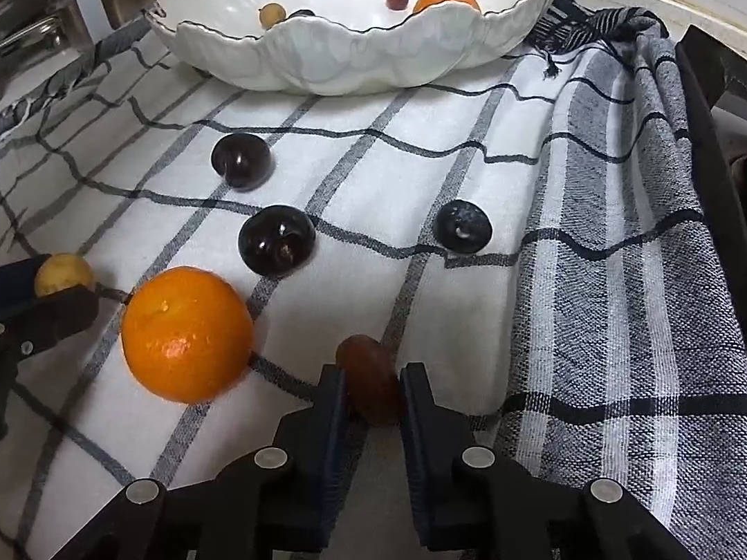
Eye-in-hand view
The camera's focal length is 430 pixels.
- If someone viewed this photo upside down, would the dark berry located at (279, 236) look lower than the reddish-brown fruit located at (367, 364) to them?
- yes
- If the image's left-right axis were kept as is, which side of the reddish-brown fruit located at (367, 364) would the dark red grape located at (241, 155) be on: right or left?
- left
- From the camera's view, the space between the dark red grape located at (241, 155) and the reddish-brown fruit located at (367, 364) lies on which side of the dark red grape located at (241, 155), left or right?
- right
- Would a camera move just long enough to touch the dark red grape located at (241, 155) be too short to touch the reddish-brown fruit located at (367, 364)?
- no
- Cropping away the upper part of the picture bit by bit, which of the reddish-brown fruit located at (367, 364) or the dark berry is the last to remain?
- the reddish-brown fruit
